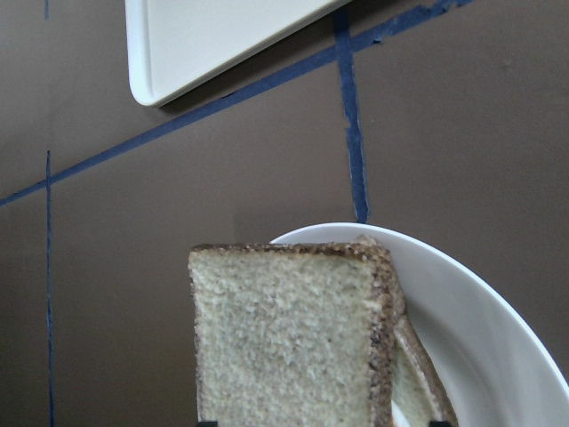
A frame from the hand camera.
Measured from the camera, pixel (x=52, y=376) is 457 mm away.
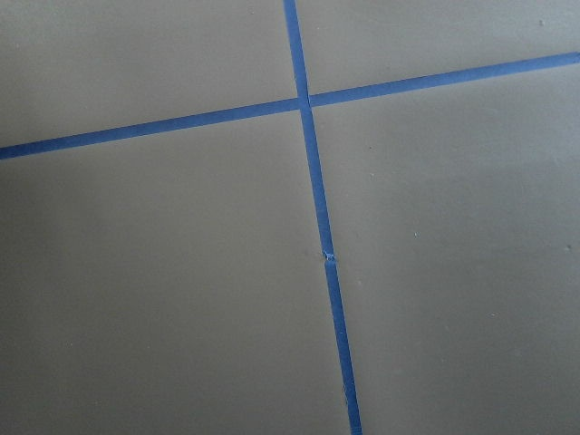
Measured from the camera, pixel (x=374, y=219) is 363 mm away.
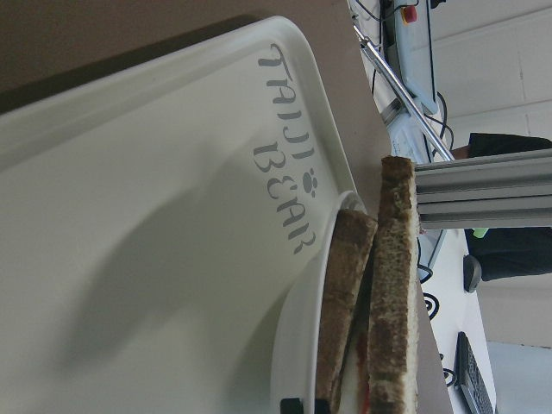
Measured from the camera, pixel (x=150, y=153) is 174 mm away.
